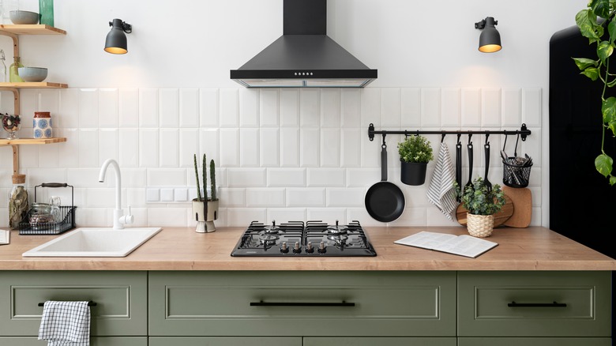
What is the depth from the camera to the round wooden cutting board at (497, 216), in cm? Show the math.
Edges: (455, 218), (513, 208)
True size parallel to the image plane ≈ 32.2 cm
Size in pixels = √((513 - 455)² + (218 - 208)²) = 59 px
Focal length ≈ 490 px
Depth = focal length × true size / size in pixels = 490 × 32.2 / 59 = 267.4 cm
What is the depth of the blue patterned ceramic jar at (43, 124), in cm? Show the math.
Edges: (42, 111), (42, 138)
True size parallel to the image plane ≈ 14.3 cm
Size in pixels = 138 - 111 = 27 px
Depth = focal length × true size / size in pixels = 490 × 14.3 / 27 = 259.5 cm
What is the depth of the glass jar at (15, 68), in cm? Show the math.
Edges: (16, 56), (16, 82)
True size parallel to the image plane ≈ 13.6 cm
Size in pixels = 82 - 56 = 26 px
Depth = focal length × true size / size in pixels = 490 × 13.6 / 26 = 256.3 cm
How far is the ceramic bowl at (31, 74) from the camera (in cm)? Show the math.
Edges: (17, 73), (47, 73)
True size parallel to the image plane ≈ 15.3 cm
Size in pixels = 47 - 17 = 30 px
Depth = focal length × true size / size in pixels = 490 × 15.3 / 30 = 249.9 cm
